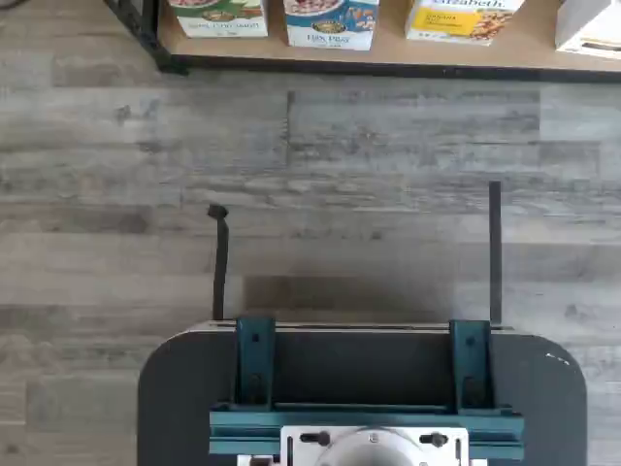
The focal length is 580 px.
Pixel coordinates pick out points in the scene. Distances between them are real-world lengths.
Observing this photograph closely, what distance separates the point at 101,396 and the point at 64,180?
37.0cm

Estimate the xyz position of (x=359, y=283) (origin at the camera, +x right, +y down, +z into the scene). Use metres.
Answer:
(0.069, 0.068, 0.983)

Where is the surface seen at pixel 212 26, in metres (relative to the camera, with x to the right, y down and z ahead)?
(-0.157, -0.319, 0.868)

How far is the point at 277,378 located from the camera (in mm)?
662

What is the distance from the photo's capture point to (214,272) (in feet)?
3.249

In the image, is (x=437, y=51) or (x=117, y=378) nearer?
(x=437, y=51)

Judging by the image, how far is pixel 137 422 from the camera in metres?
0.658

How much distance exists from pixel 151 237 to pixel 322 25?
0.446m

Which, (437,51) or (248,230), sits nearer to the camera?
(437,51)

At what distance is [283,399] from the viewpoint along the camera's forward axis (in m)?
0.662

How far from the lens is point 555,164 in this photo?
0.980 meters

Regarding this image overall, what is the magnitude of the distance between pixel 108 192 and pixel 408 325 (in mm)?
571

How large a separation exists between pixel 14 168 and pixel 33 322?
0.864ft

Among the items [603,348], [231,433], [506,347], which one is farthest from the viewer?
[603,348]

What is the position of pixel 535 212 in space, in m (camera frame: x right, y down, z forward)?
(0.360, -0.052, 0.978)

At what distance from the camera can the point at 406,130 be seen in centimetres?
98.5

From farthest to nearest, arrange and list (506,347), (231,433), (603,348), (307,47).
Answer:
(603,348) > (307,47) > (506,347) > (231,433)

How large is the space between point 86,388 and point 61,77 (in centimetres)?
52.8

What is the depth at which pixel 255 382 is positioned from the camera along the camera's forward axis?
2.068ft

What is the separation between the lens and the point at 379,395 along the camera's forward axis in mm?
659

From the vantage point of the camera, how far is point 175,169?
994 mm

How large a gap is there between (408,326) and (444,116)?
0.427 m

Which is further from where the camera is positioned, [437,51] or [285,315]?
[285,315]
